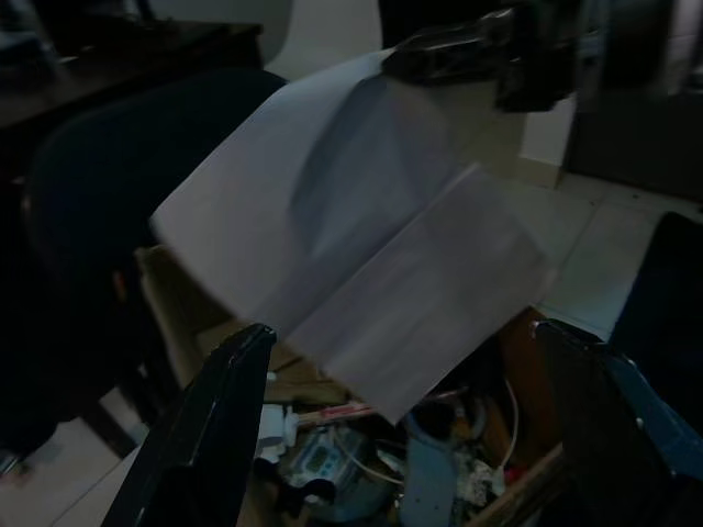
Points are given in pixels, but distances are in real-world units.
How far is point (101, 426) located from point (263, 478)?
640 millimetres

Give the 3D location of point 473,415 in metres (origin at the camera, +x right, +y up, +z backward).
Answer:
(0.131, -0.167, -0.498)

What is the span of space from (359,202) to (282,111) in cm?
8.2

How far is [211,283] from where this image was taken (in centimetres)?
33.4

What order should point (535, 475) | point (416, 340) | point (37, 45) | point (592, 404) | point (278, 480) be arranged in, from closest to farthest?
point (592, 404)
point (535, 475)
point (416, 340)
point (278, 480)
point (37, 45)

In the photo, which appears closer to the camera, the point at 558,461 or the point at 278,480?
the point at 558,461

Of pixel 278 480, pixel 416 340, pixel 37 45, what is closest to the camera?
pixel 416 340

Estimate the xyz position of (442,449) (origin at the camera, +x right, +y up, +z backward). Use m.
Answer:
(0.087, -0.186, -0.453)

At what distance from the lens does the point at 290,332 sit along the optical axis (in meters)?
0.348

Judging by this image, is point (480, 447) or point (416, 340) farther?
point (480, 447)

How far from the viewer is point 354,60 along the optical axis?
11.85 inches

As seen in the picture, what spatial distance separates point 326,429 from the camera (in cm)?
51.0

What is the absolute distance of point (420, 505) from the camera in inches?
16.03

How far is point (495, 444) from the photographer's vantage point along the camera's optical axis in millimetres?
485

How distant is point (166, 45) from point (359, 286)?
0.712m

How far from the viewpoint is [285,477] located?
18.84 inches

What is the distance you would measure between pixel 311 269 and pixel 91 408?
2.964 feet

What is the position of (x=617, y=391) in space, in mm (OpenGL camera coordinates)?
(44, -21, -76)

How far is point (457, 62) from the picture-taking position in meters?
0.253

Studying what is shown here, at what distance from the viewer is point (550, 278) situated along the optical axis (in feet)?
1.363

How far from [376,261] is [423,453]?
215 mm

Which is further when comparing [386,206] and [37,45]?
[37,45]

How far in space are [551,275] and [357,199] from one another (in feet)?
0.686
